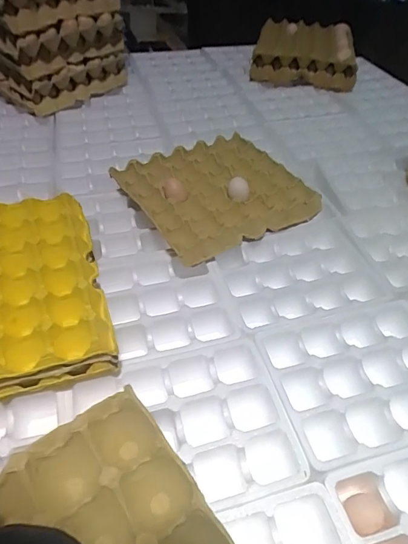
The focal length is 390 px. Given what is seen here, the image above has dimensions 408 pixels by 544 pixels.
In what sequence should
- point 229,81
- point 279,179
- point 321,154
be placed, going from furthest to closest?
point 229,81
point 321,154
point 279,179

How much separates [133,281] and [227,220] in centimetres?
18.2

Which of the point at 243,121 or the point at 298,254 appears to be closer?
the point at 298,254

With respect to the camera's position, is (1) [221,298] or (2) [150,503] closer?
(2) [150,503]

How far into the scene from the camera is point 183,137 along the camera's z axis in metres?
0.963

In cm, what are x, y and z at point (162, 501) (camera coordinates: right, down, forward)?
(-3.3, 18.0, 31.0)

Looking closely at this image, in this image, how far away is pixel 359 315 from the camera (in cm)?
56.6

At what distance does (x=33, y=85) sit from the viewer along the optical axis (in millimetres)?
963

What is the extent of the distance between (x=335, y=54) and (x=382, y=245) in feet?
2.339

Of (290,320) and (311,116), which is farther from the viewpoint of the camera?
(311,116)

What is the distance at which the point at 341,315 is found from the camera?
1.853ft

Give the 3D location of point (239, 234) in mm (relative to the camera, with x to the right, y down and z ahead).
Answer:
(58, -61, 646)

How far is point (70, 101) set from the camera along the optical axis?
1.052m

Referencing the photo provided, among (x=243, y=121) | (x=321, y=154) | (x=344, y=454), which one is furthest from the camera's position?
(x=243, y=121)

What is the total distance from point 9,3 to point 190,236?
789 millimetres

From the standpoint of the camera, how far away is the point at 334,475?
16.34 inches

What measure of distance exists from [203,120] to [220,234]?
0.515 m

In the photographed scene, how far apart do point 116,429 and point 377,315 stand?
1.333ft

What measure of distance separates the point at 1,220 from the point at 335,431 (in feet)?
1.754

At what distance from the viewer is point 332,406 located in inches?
18.26

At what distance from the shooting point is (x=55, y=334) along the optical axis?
447 millimetres

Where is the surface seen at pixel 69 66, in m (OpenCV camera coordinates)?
(-0.354, -0.540, 1.033)

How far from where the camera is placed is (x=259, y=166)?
76.9 centimetres
